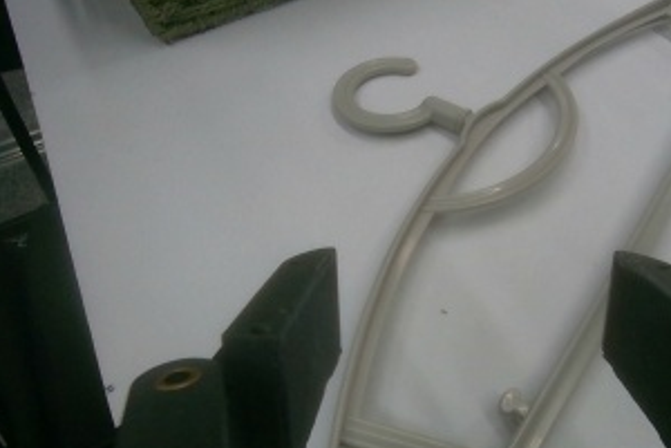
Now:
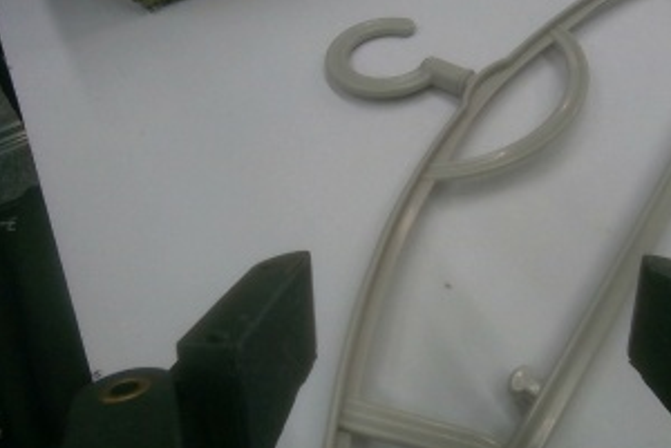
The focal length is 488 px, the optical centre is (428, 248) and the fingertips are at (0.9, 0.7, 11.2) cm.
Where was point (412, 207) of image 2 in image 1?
[412, 237]
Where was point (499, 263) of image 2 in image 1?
[492, 291]
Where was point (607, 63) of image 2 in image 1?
[595, 106]
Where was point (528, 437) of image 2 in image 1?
out of view
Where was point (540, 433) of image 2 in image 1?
out of view
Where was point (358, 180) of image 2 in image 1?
[362, 210]
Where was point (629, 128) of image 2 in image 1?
[615, 167]
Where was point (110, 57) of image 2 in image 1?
[129, 86]
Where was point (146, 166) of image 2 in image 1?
[160, 189]
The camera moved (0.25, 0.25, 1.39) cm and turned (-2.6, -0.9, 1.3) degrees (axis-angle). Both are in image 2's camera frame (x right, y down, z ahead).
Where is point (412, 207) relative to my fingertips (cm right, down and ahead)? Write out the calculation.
Match in image 1: (412, 237)
Lens distortion: small
Corrected for the turn = (412, 237) rotated by (2.6, 0.9, -1.3) degrees = (419, 215)
Shift in y = 215 - 207 = 8 px, too small to triangulate
Depth ≈ 20.5 cm
Right of the camera = (x - centre x) * depth / focal length = (412 - 428) * 20.5 / 488 = -0.7 cm
Down from the camera = (y - centre y) * depth / focal length = (207 - 248) * 20.5 / 488 = -1.7 cm
From the fingertips = (right, down, depth) - fingertips = (-0.7, -1.7, 20.5) - (0.9, 0.7, 11.2) = (-1.6, -2.4, 9.3) cm
Would closing now pinch that exact spot? no
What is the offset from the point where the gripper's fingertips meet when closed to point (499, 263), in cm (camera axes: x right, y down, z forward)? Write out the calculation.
Match in image 1: (492, 291)
Lens distortion: small
Corrected for the turn = (492, 291) rotated by (2.6, 0.9, -1.3) degrees = (500, 267)
Shift in y = 267 - 263 = 4 px, too small to triangulate
Depth ≈ 19.3 cm
Right of the camera = (x - centre x) * depth / focal length = (499 - 428) * 19.3 / 488 = 2.8 cm
Down from the camera = (y - centre y) * depth / focal length = (263 - 248) * 19.3 / 488 = 0.6 cm
From the fingertips = (right, down, depth) - fingertips = (2.8, 0.6, 19.3) - (0.9, 0.7, 11.2) = (1.9, -0.1, 8.1) cm
Would closing now pinch that exact spot? no
